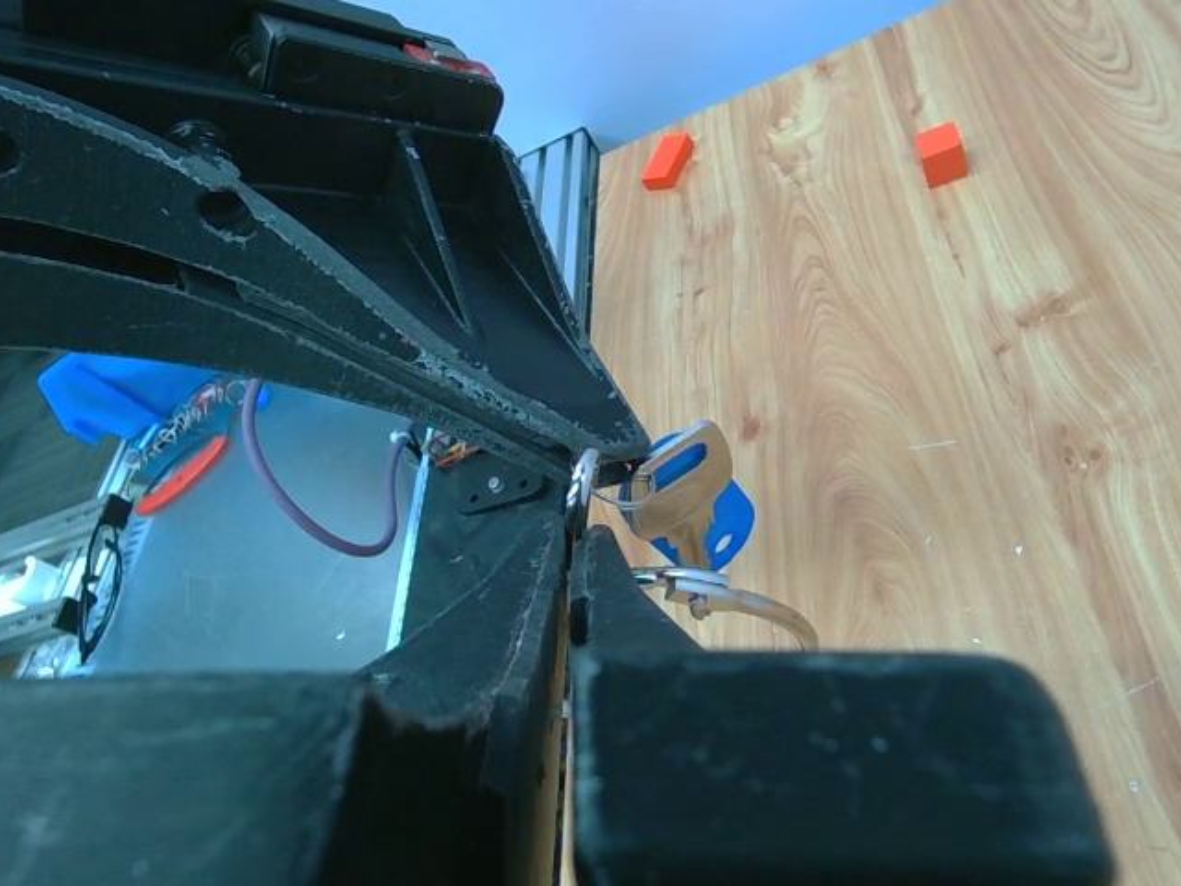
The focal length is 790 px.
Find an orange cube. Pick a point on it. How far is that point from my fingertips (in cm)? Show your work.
Where the fingertips would meet: pixel (573, 534), depth ≈ 14.9 cm
Orange cube: pixel (663, 167), depth ≈ 64.1 cm
Ahead = object depth - fingertip depth = 64.1 - 14.9 = 49.2 cm
Right of the fingertips ≈ 5.3 cm
Down from the fingertips ≈ -23.8 cm
Straight-line distance = √(ahead² + right² + down²) = √(49.2² + 5.3² + (-23.8)²) = 54.9 cm
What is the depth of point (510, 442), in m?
0.146
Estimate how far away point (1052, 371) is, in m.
0.399
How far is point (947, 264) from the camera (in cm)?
46.8
